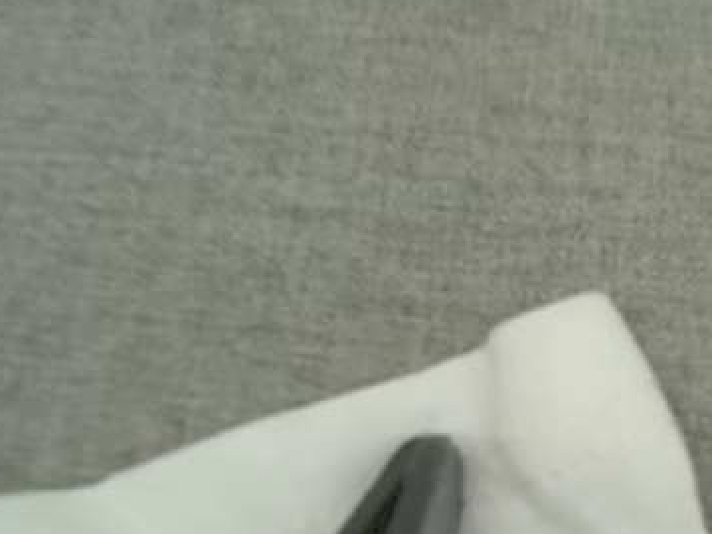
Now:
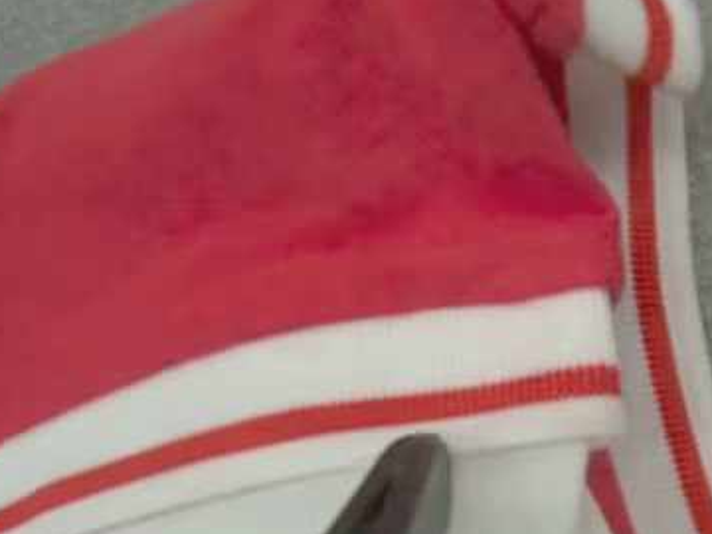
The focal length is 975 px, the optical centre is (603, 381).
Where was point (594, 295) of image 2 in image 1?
moved
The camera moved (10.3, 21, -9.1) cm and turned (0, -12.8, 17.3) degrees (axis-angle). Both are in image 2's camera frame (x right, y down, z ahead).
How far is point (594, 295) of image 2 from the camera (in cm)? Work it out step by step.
Match in image 1: it moved, so can't triangulate
Depth ≈ 11.0 cm
